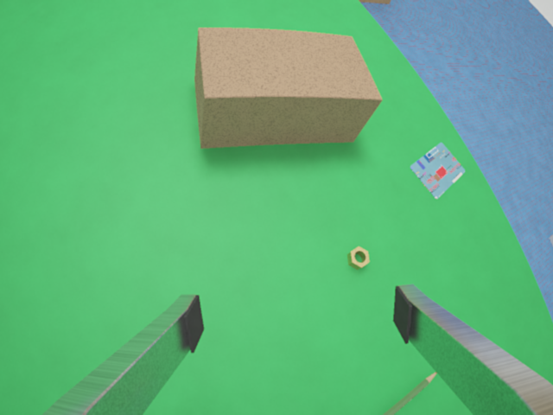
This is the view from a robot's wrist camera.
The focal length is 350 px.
**The pencil: offset from the fingertips, in the hand frame (cm)? Roughly is fine.**
11 cm right, 16 cm down and 11 cm forward from the fingertips.

**The card: offset from the fingertips, in the hand frame (cm)? Roughly is fine.**
19 cm right, 5 cm up and 29 cm forward from the fingertips.

**The box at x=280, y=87: offset from the fingertips, in the hand frame (cm)? Roughly is fine.**
1 cm left, 13 cm up and 18 cm forward from the fingertips.

**The point at x=48, y=94: offset from the fingertips, in the hand frame (cm)? Roughly is fine.**
30 cm left, 15 cm up and 21 cm forward from the fingertips.

